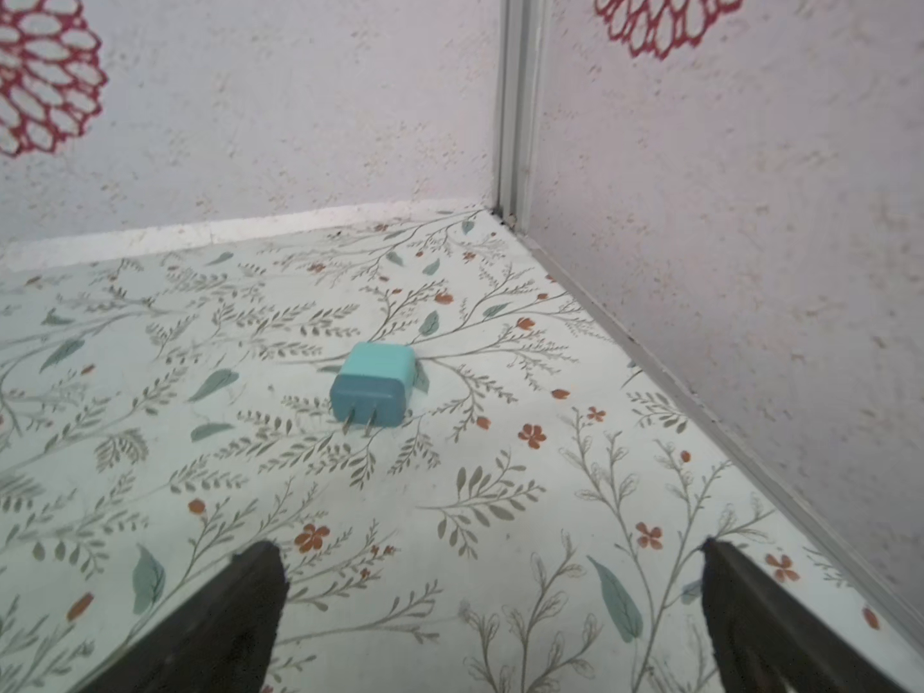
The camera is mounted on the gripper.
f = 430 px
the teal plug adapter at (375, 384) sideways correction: Left by 72 millimeters.
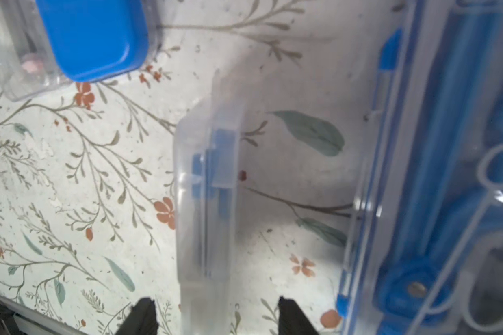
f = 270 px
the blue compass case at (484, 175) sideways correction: Right by 67 millimeters.
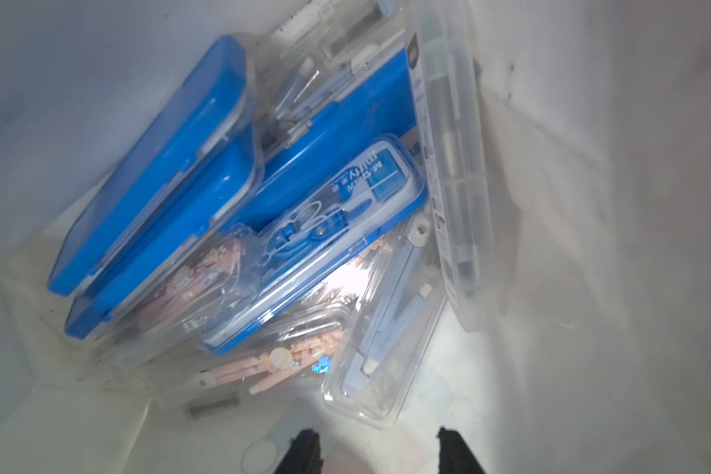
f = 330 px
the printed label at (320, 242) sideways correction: Left by 33 millimeters.
